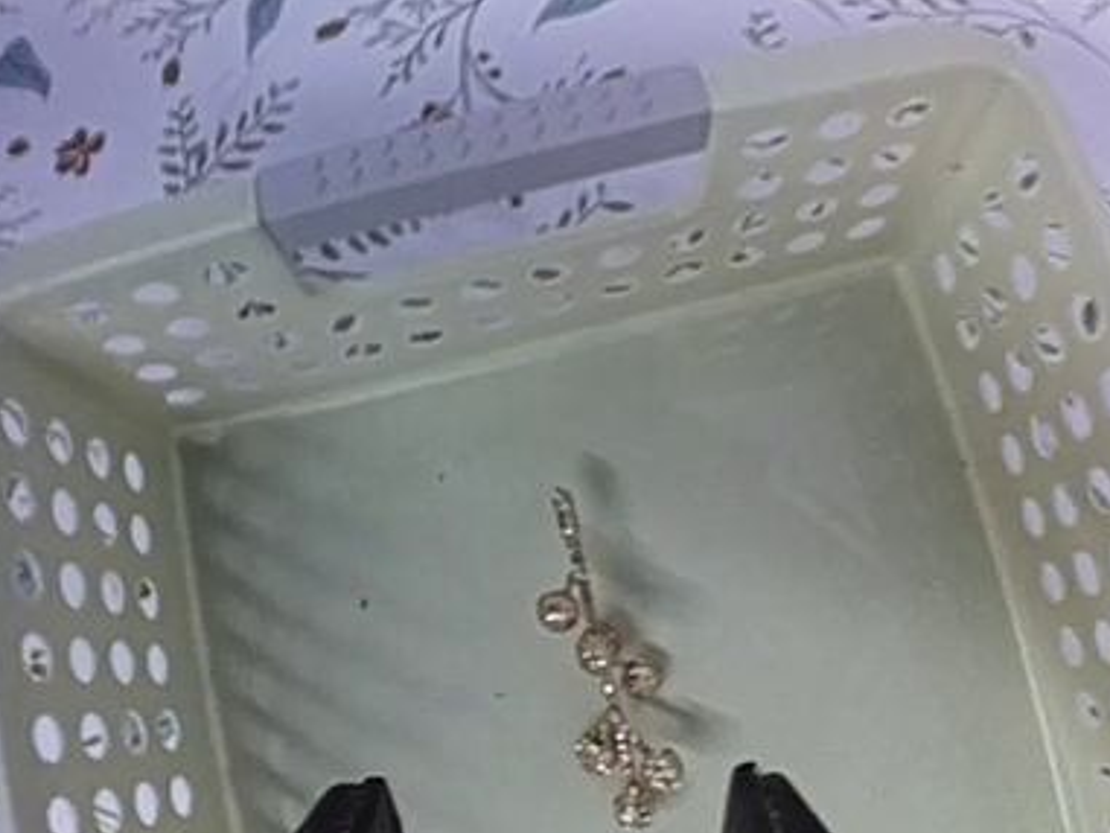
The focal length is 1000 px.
At full length, the grey handle measures close to 0.08m.
The z-distance from the camera to the golden beaded sprig is 0.20m.
